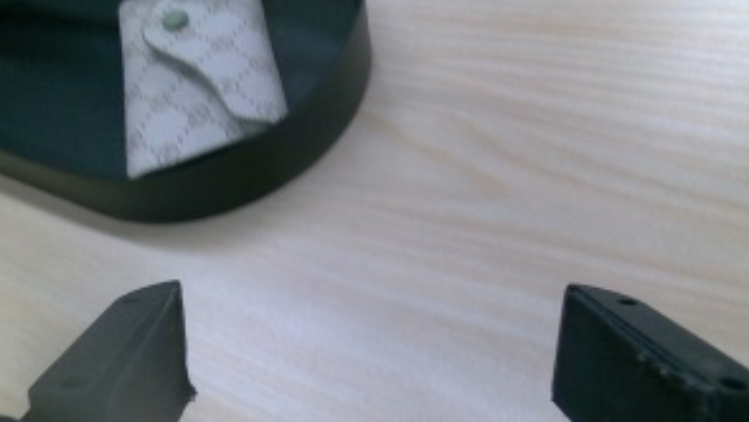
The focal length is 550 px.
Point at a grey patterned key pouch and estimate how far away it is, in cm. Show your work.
Position in the image: (204, 97)
Edge pixels: (124, 84), (270, 47)
Span in pixels = √((270 − 124)² + (84 − 47)²) = 151 px
True span ≈ 6.0 cm
Distance from the camera = focal length × true span ÷ span in pixels = 550 × 6.0 ÷ 151 = 21.9 cm
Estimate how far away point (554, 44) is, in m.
0.214
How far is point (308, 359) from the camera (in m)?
0.175
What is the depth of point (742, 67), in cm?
19.3
